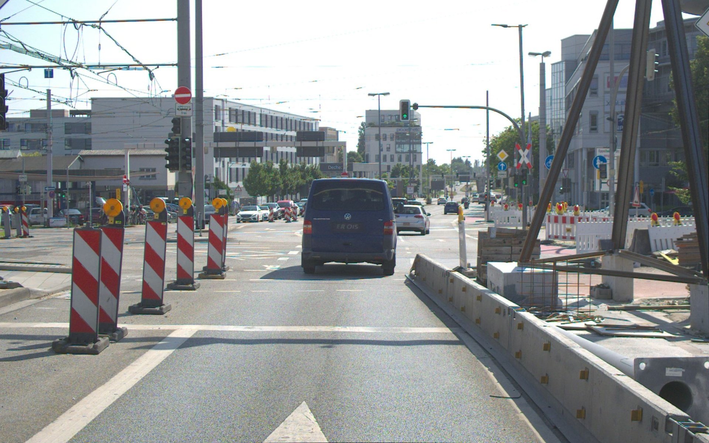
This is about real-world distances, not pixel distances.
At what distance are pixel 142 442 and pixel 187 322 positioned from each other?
7.40 meters

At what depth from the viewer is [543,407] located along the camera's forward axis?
9268 millimetres

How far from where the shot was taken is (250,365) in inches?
460

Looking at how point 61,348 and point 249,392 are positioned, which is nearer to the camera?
point 249,392

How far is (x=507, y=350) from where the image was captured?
478 inches

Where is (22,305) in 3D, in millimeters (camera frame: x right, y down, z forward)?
(-4435, 1189, 17014)

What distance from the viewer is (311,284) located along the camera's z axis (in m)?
22.3

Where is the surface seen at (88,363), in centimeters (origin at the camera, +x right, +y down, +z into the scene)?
(-250, 138, 1198)

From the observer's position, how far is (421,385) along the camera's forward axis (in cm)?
1037

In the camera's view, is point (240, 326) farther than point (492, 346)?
Yes

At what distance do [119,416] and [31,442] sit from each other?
0.91 metres

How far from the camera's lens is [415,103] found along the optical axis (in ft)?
203

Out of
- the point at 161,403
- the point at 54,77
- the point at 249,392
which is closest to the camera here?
the point at 161,403

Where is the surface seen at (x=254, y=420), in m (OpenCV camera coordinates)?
(-0.67, 1.38, 8.67)

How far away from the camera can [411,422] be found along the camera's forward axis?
28.6ft

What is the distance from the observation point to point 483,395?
390 inches

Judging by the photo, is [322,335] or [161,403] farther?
[322,335]

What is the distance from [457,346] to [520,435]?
15.8ft

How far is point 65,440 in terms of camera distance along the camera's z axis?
787 centimetres

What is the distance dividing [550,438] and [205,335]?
6506 millimetres

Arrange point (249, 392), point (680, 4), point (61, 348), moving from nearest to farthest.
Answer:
point (249, 392) < point (61, 348) < point (680, 4)

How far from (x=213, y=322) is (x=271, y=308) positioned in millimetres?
2002

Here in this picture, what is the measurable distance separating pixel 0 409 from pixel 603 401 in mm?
4286
